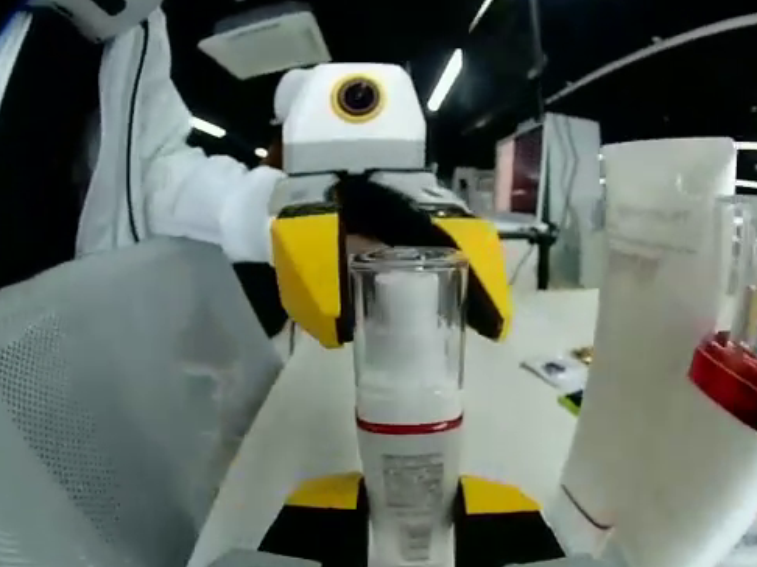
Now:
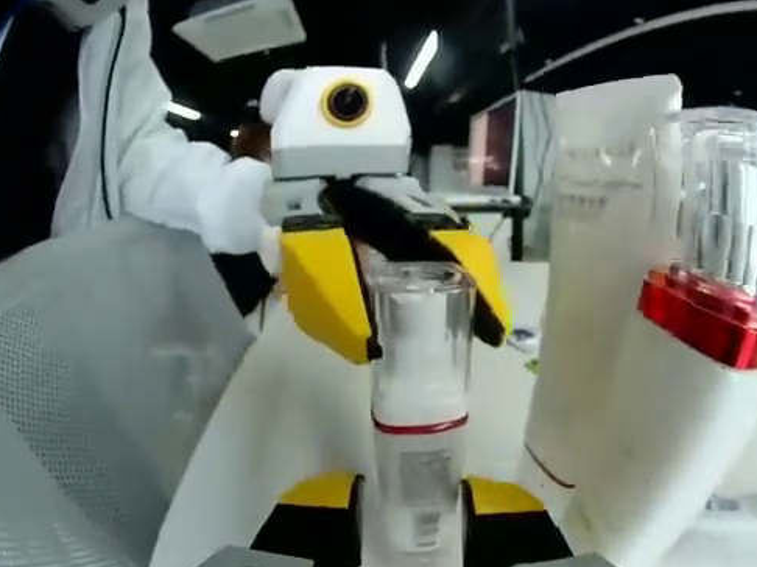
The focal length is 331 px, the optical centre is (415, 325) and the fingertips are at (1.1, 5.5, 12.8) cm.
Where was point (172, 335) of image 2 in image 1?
[196, 352]
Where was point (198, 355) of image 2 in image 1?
[222, 374]
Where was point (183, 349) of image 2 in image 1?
[207, 369]
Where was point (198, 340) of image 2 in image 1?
[223, 357]
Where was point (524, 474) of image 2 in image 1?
[558, 512]
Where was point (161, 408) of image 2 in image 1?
[184, 427]
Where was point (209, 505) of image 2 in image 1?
[238, 534]
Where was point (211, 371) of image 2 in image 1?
[234, 389]
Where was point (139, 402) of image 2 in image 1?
[162, 420]
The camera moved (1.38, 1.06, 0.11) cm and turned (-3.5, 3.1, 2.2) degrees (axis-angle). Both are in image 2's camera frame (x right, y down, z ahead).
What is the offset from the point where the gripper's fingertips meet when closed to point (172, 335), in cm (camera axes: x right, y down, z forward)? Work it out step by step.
Same point in image 1: (196, 352)
Lens distortion: too large to triangulate
Depth ≈ 23.8 cm
Right of the camera ≈ -21.9 cm
Down from the camera ≈ 0.9 cm
From the fingertips = (right, down, depth) - fingertips = (-21.9, 0.9, 23.8) - (1.1, 5.5, 12.8) = (-23.0, -4.6, 11.0) cm
Would the fingertips close on that exact spot? no
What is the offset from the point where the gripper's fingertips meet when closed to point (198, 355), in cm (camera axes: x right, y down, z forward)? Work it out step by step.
Same point in image 1: (222, 374)
Lens distortion: too large to triangulate
Depth ≈ 26.0 cm
Right of the camera ≈ -20.3 cm
Down from the camera ≈ 2.9 cm
From the fingertips = (right, down, depth) - fingertips = (-20.3, 2.9, 26.0) - (1.1, 5.5, 12.8) = (-21.4, -2.6, 13.2) cm
Would the fingertips close on that exact spot? no
